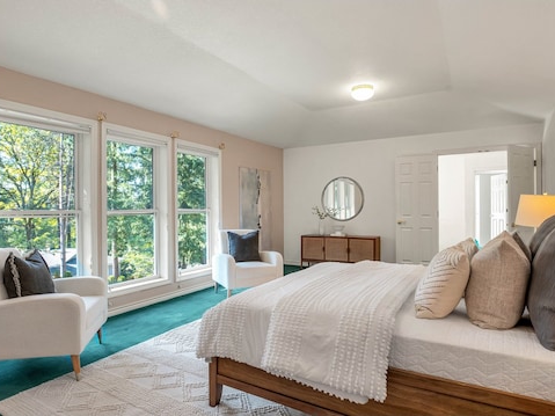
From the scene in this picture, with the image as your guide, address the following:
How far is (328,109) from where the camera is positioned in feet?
17.9

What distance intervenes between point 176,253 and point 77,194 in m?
1.40

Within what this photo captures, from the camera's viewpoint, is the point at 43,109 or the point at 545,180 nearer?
the point at 43,109

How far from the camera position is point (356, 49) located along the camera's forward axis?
3299 millimetres

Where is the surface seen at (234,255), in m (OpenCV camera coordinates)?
(-0.57, 0.62, 4.62)

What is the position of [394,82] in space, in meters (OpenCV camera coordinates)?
(1.39, -1.50, 4.28)

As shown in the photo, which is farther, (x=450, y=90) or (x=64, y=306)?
(x=450, y=90)

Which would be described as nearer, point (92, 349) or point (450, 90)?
point (92, 349)

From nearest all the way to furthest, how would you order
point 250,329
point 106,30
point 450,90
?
point 250,329
point 106,30
point 450,90

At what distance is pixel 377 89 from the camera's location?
4.52m

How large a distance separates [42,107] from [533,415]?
3916 millimetres

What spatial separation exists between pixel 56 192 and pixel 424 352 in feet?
11.5

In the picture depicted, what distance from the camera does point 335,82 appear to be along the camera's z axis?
4.21 meters

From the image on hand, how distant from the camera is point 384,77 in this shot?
4061mm

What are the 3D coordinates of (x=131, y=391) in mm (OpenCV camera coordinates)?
(-914, 1143, 2174)

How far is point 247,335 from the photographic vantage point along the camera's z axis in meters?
1.87

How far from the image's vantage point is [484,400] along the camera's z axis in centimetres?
140

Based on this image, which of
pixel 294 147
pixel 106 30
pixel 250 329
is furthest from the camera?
pixel 294 147

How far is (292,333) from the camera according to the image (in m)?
1.72

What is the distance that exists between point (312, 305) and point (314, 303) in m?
0.03

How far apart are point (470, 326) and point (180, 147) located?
394 centimetres

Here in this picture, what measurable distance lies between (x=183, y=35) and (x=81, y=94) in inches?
49.9

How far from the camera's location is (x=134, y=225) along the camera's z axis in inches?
165
